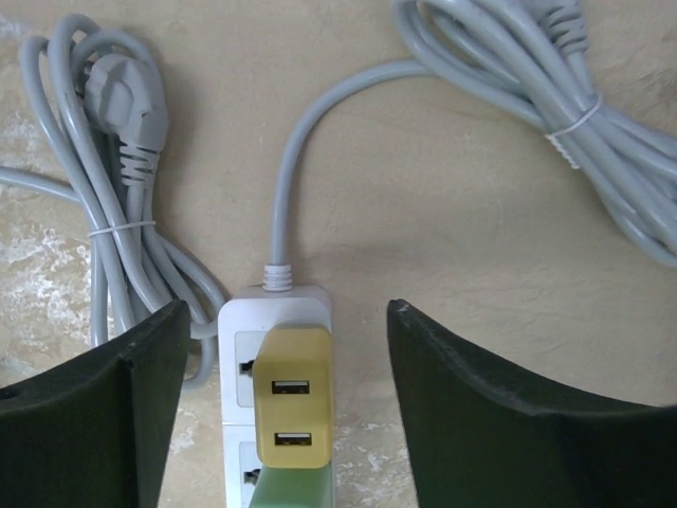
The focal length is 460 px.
Say the gripper slides left. Does it end up farther from the white power strip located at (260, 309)? Format: JSON
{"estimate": false}
Hey, the place where the white power strip located at (260, 309) is: how would the yellow adapter located at (292, 364) have to move to get there, in the camera's left/right, up/down and forward/back? (Unit: meters) Count right and down and forward as positive. Format: JSON
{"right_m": -0.014, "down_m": -0.014, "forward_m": 0.044}
